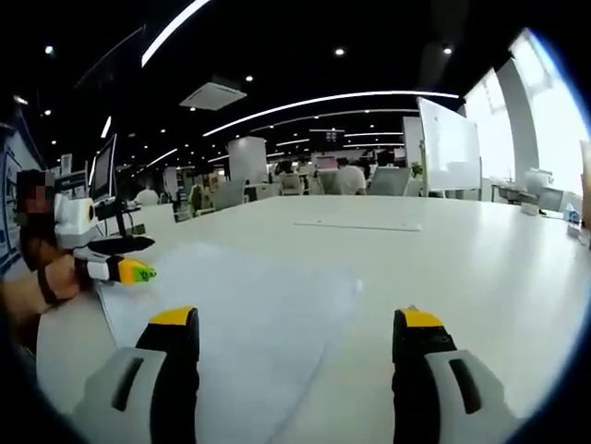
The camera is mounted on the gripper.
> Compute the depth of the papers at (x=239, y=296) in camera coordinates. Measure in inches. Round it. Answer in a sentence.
The z-distance from the camera to the papers at (x=239, y=296) is 7 in.
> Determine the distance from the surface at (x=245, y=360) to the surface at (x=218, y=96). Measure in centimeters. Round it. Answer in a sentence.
The real-world distance between the surface at (x=245, y=360) and the surface at (x=218, y=96) is approximately 370 cm.
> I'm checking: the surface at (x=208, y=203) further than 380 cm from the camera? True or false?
False.
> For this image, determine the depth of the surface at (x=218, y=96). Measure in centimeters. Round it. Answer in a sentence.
The surface at (x=218, y=96) is at a depth of 267 cm.
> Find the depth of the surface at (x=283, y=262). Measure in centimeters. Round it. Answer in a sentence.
The distance from the camera to the surface at (x=283, y=262) is 27 cm.
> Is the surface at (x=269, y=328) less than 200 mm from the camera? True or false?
True.
